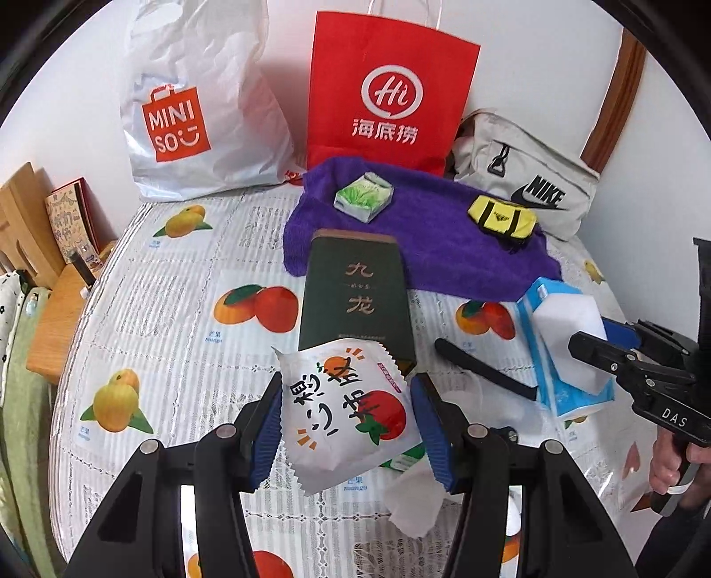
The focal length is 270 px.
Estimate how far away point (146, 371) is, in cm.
19.2
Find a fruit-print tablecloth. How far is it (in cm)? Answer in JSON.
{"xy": [177, 320], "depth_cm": 22.7}
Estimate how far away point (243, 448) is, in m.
0.069
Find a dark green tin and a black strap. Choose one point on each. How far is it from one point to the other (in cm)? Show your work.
Dark green tin: at (357, 298), depth ≈ 19.3 cm
Black strap: at (484, 369), depth ≈ 24.4 cm
Offset across the image ≈ 14.4 cm
Depth offset = 24.4 - 19.3 = 5.1 cm
Straight-line distance = √(offset across the image² + depth offset²) = √(14.4² + 5.1²) = 15.3 cm
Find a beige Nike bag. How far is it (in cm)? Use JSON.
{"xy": [525, 177], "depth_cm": 36.6}
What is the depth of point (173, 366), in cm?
20.1
